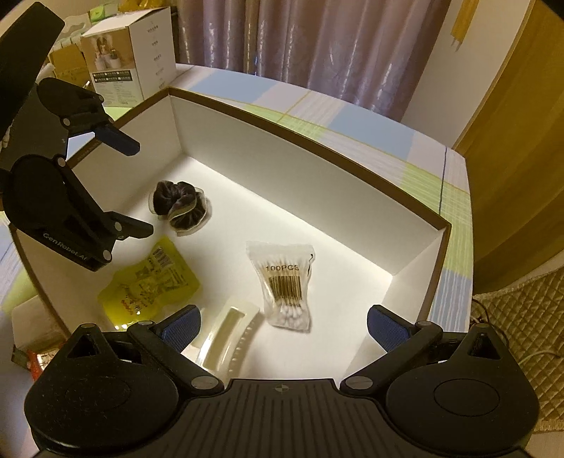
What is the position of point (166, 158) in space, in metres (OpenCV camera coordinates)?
(-0.161, -0.119, 0.322)

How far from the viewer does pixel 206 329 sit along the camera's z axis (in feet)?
0.81

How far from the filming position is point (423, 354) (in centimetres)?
7.0

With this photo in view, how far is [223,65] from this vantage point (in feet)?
3.84

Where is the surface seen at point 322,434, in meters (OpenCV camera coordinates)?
(0.007, 0.037, 0.041)

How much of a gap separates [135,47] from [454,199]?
0.59 metres

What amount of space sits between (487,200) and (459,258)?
1.013 ft

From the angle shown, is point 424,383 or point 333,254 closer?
point 424,383

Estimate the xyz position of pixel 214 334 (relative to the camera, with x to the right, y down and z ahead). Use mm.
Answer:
(-64, 81, 224)

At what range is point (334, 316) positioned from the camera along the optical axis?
262 mm

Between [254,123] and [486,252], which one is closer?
[254,123]

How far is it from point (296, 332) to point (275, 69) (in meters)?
1.40

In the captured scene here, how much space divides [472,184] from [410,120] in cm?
73.0

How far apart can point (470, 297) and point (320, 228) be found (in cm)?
22.9

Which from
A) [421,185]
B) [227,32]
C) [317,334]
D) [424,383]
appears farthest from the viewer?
[227,32]

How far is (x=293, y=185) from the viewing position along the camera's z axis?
0.27 m

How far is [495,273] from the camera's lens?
0.63 meters

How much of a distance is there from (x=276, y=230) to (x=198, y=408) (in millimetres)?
265

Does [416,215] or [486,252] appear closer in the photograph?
[416,215]

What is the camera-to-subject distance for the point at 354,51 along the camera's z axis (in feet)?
3.34

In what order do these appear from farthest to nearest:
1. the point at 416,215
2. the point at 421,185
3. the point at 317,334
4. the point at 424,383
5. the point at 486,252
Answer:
1. the point at 486,252
2. the point at 421,185
3. the point at 317,334
4. the point at 416,215
5. the point at 424,383

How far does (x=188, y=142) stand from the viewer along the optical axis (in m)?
0.32

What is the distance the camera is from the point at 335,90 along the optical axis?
1.25m
